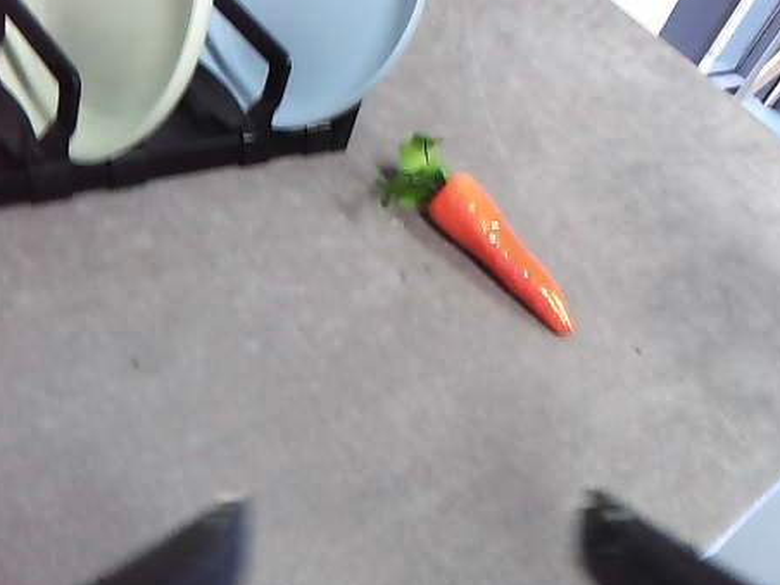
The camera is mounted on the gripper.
Moving the carrot at (456, 199) over to the plate at (125, 9) requires a horizontal shift in the frame to the left.
Along the image's vertical axis, the plate at (125, 9) is displaced from the carrot at (456, 199) in this direction: up.
